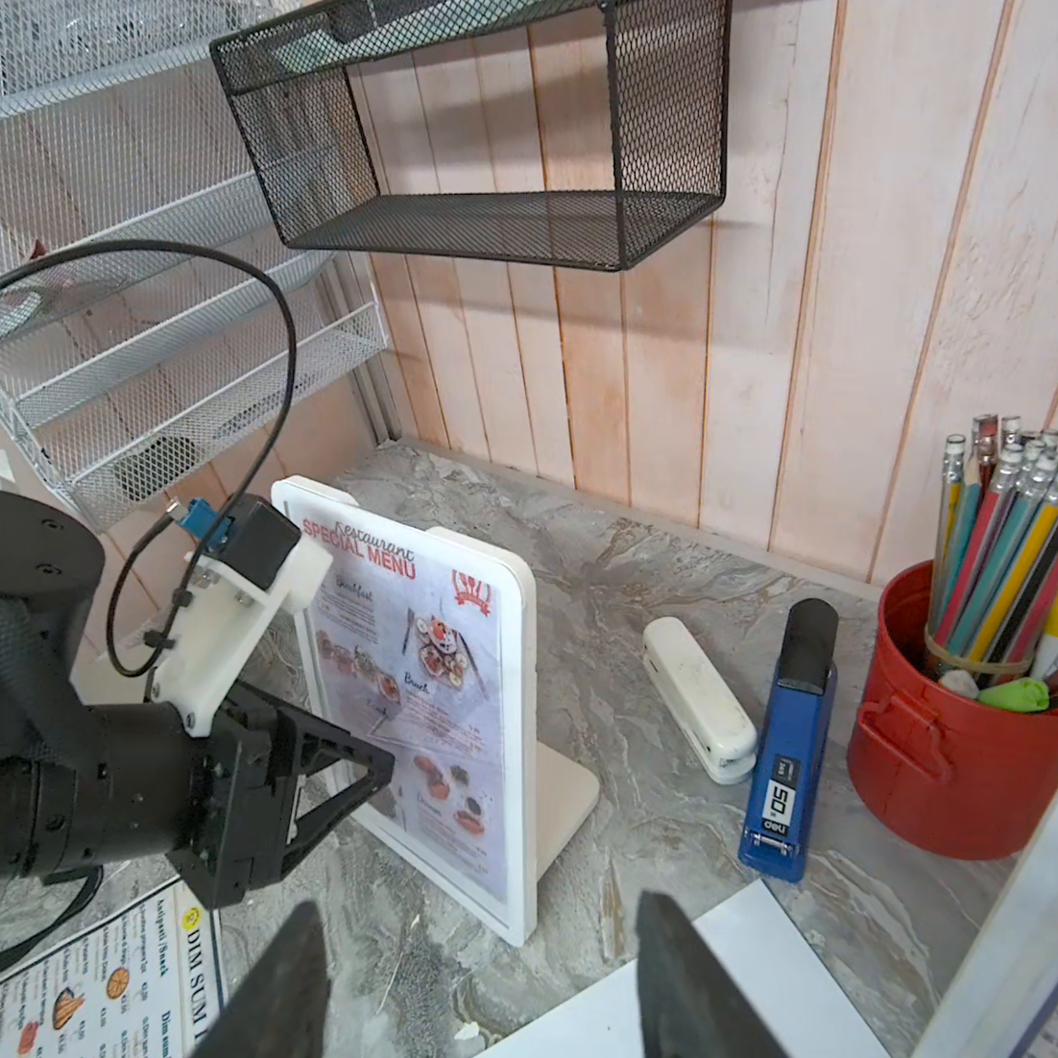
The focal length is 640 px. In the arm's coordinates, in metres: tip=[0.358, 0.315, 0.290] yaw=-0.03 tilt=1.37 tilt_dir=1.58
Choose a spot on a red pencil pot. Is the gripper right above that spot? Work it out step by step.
Red pencil pot: pixel (940, 758)
Where the gripper would land: below the image
Offset right in the image ≈ 0.172 m
Offset up in the image ≈ 0.142 m
Image right, in the arm's axes = (cos(yaw), sin(yaw)) = (cos(-0.03), sin(-0.03)) = (1.000, -0.030)
Image up, in the arm's axes = (-sin(yaw), cos(yaw)) = (0.030, 1.000)
Move = offset right × image right + offset up × image up = 0.172 × (1.000, -0.030) + 0.142 × (0.030, 1.000) = (0.176, 0.137) m
Target = tip + move = (0.358, 0.315) + (0.176, 0.137) = (0.534, 0.452) m
Distance to move = √(0.176² + 0.137²) = 0.223 m
Lined up (within 0.02 m)? 0.223 ≥ 0.02, so no
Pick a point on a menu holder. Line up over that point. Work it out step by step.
Menu holder: pixel (525, 758)
Where the gripper would land: below the image
Offset right in the image ≈ -0.018 m
Offset up in the image ≈ 0.139 m
Image right, in the arm's axes = (cos(yaw), sin(yaw)) = (cos(-0.03), sin(-0.03)) = (1.000, -0.030)
Image up, in the arm's axes = (-sin(yaw), cos(yaw)) = (0.030, 1.000)
Move = offset right × image right + offset up × image up = -0.018 × (1.000, -0.030) + 0.139 × (0.030, 1.000) = (-0.014, 0.140) m
Target = tip + move = (0.358, 0.315) + (-0.014, 0.140) = (0.344, 0.455) m
Distance to move = √((-0.014)² + 0.140²) = 0.141 m
Lined up before the move (within 0.02 m)? 0.141 ≥ 0.02, so no
